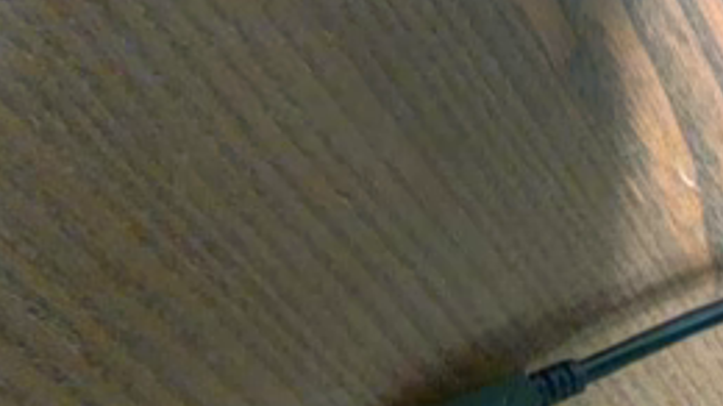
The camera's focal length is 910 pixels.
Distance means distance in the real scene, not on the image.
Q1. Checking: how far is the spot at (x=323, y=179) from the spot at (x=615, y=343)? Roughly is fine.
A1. Approximately 60mm

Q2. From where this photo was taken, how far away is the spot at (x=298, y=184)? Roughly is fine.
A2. Approximately 131mm

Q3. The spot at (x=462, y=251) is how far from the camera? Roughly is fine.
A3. Approximately 145mm

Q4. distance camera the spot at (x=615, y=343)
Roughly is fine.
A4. Approximately 153mm

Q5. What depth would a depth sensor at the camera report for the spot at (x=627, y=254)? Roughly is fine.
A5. Approximately 161mm

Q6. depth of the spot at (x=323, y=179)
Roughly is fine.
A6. Approximately 132mm

